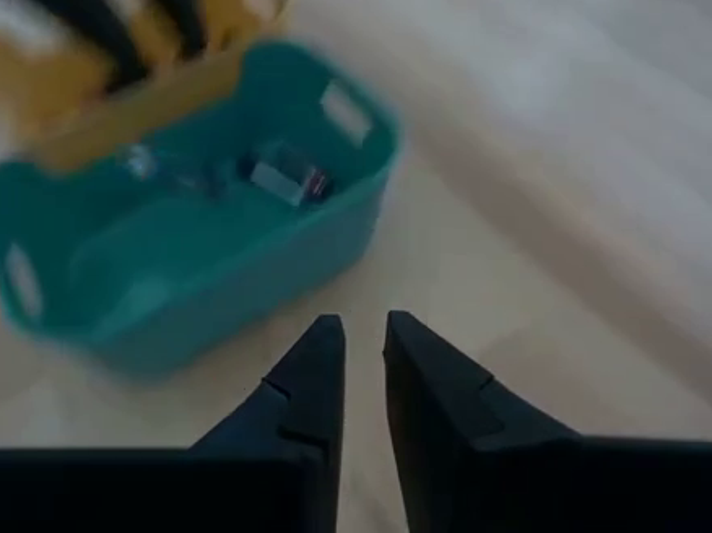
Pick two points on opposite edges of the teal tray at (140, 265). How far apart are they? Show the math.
Real size ≈ 15.2 cm
Edges: (4, 305), (393, 124)
Size in the image = √((393 − 4)² + (305 − 124)²) = 429 px
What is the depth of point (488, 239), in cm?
24.2
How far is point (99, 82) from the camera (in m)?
0.317
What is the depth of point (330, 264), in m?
0.223
